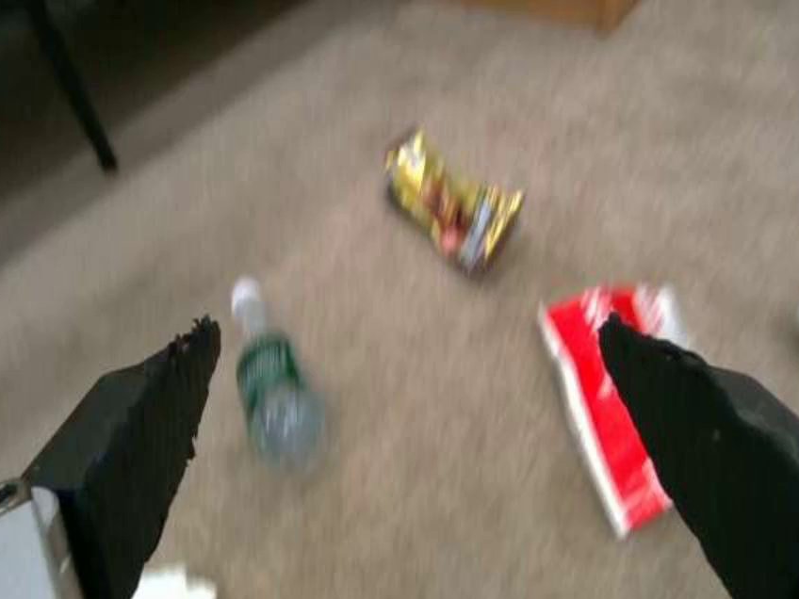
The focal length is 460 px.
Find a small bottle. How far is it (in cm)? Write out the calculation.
Location: (284, 412)
Edges: (238, 382), (299, 368)
Span in the image = sqrt((299 - 238)^2 + (382 - 368)^2) = 63 px
Actual span: about 4.8 cm
Depth = focal length * actual span / span in the image = 460 * 4.8 / 63 = 35.0 cm
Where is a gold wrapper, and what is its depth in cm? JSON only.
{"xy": [469, 218], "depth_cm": 45.5}
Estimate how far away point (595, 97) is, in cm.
56.4
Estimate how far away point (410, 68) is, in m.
0.669
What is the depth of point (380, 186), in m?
0.531
